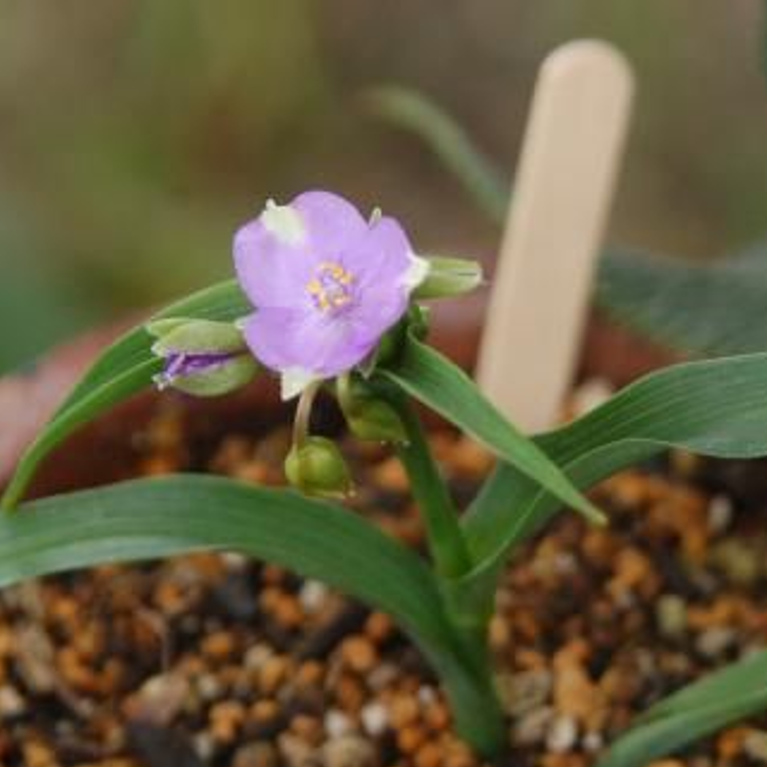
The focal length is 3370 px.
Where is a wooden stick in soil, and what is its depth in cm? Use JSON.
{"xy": [554, 231], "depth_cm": 40.2}
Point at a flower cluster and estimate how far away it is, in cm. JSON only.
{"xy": [312, 319], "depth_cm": 31.3}
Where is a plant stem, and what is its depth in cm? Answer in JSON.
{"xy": [461, 610], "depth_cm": 36.2}
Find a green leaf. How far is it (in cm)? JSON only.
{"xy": [80, 547], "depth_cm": 35.1}
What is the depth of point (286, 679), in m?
0.41
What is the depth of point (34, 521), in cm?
35.3
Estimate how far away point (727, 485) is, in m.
0.43
